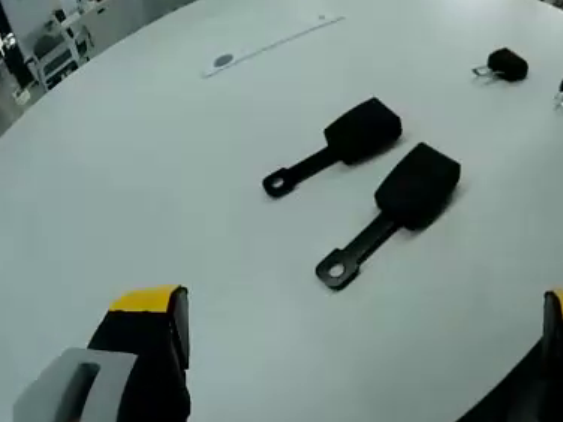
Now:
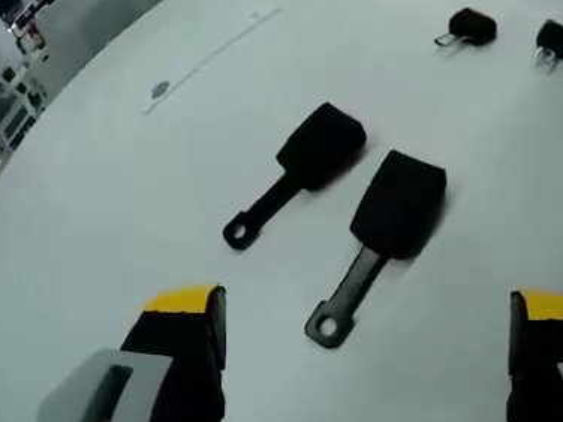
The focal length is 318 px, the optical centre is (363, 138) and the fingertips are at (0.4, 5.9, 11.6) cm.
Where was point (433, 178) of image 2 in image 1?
[450, 171]
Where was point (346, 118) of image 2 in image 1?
[388, 112]
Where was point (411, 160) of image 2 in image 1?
[435, 153]
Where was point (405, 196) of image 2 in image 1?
[425, 178]
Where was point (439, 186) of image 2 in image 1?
[454, 177]
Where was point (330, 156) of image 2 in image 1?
[369, 139]
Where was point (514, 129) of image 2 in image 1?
[526, 152]
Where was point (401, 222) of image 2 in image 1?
[417, 200]
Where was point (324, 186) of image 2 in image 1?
[359, 161]
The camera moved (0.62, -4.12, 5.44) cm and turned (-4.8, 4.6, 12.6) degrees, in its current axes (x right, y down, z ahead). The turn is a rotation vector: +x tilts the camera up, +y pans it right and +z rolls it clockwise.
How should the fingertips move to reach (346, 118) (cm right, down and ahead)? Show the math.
Match in image 1: (388, 112)
Lens distortion: small
With the camera's turn undone = (388, 112) rotated by (4.8, -4.6, -12.6) degrees = (353, 83)
Disparity in y = 83 − 118 = -35 px
Pixels from centre = 83 − 138 = -55 px
Depth = (focal length × move down − pixels from centre × move ahead) / disparity = (318 × (-4.12) − (-55) × 5.44) / (-35) = (-1310.16 − (-299.2)) / (-35) = -1010.96 / (-35) = 28.9 cm
Right of the camera = (x − centre x) × depth / focal length = (346 − 363) × 28.9 / 318 = -1.5 cm
Down from the camera = (y − centre y) × depth / focal length = (118 − 138) × 28.9 / 318 = -1.8 cm
From the fingertips = (right, down, depth) − fingertips = (-1.5, -1.8, 28.9) − (0.4, 5.9, 11.6) = (-1.9, -7.7, 17.3) cm
Would closing now pinch that exact spot? no
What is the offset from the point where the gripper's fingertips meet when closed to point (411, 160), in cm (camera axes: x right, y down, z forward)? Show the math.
Match in image 1: (435, 153)
Lens distortion: small
With the camera's turn undone = (435, 153) rotated by (4.8, -4.6, -12.6) degrees = (407, 113)
Disparity in y = 113 − 160 = -47 px
Pixels from centre = 113 − 138 = -25 px
Depth = (focal length × move down − pixels from centre × move ahead) / disparity = (318 × (-4.12) − (-25) × 5.44) / (-47) = (-1310.16 − (-136)) / (-47) = -1174.16 / (-47) = 25.0 cm
Right of the camera = (x − centre x) × depth / focal length = (411 − 363) × 25.0 / 318 = 3.8 cm
Down from the camera = (y − centre y) × depth / focal length = (160 − 138) × 25.0 / 318 = 1.7 cm
From the fingertips = (right, down, depth) − fingertips = (3.8, 1.7, 25.0) − (0.4, 5.9, 11.6) = (3.4, -4.2, 13.4) cm
Would closing now pinch that exact spot? no
